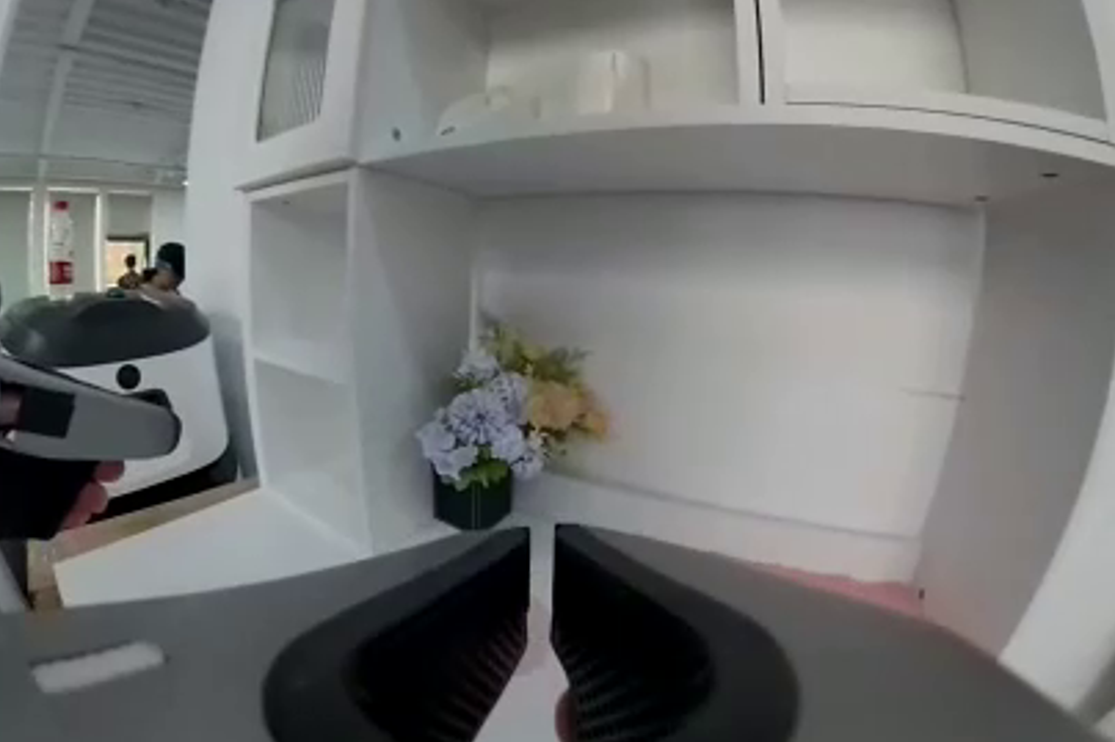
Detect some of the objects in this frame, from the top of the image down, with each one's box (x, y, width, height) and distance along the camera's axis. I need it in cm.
- white shelf cabinet: [248, 174, 103, 207], 61.3 cm
- green potted plant: [417, 323, 193, 207], 47.3 cm
- white shelf cabinet: [251, 361, 116, 188], 65.4 cm
- black flower pot: [433, 472, 80, 58], 55.3 cm

